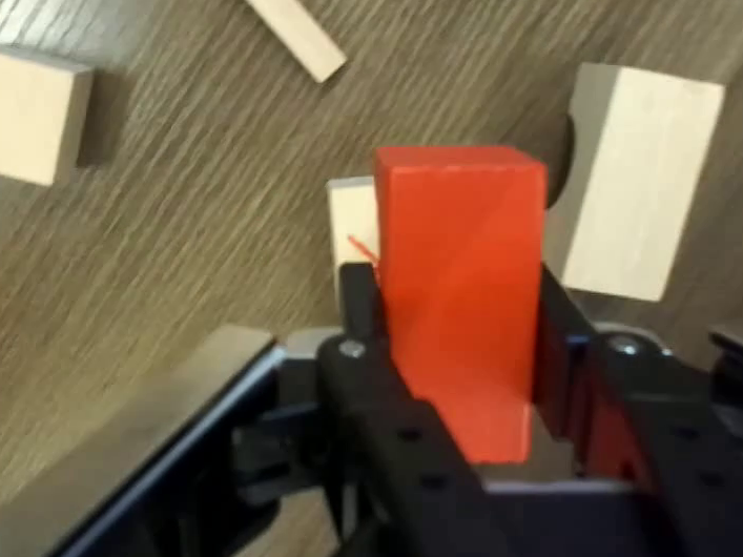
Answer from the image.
Operator: Work out how long the pale block seen at column 645, row 112 is. (Unit: centimetres)
Robot: Approx. 6.1 centimetres.
Operator: What width must the gripper clear to close on the pale block seen at column 645, row 112? (Unit: centimetres)
Robot: Approx. 3.3 centimetres.
Operator: Estimate how far from the lens the pale block seen at column 645, row 112 is. (Unit: centimetres)
Robot: Approx. 20.6 centimetres.
Operator: How far away from the viewer does the wooden cube seen at column 20, row 89 sit? (Unit: centimetres)
Robot: Approx. 19.7 centimetres.
Operator: What's the range from the camera to the orange block seen at column 459, row 191? (Unit: centimetres)
Robot: Approx. 14.9 centimetres.
